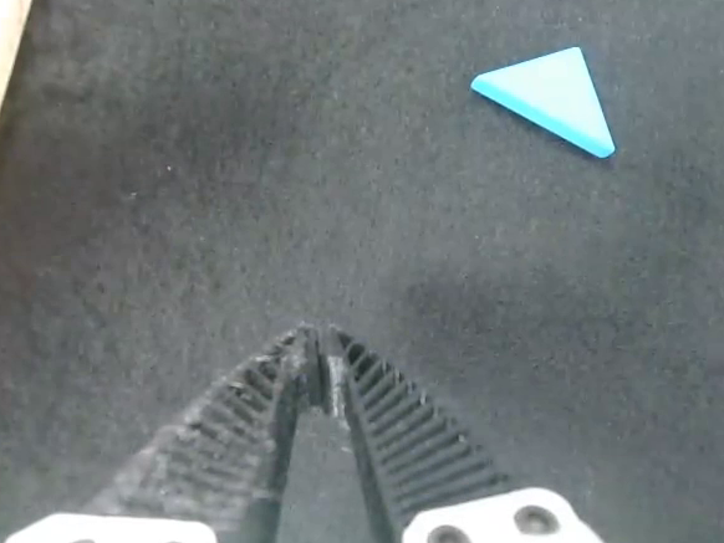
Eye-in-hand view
Distance between the surface at (528, 301) and the surface at (309, 359) please
Roughly is fine.

87 mm.

I'd like the distance from the camera to the cyan triangle at pixel (551, 95). Roughly is fine.

175 mm.

What's the camera depth reading for the surface at (255, 475)? Roughly is fine.

87 mm.

The surface at (309, 359) or the surface at (528, 301): which one is nearer the camera?

The surface at (309, 359).

camera to the surface at (54, 424) distance pls
Roughly is fine.

163 mm.

Depth to the surface at (355, 168), please. Roughly is fine.

175 mm.

Are the camera and the surface at (467, 283) separated by more than 100 mm?

Yes.

What depth would a depth sensor at the camera report for the surface at (693, 231)? Roughly is fine.

188 mm.

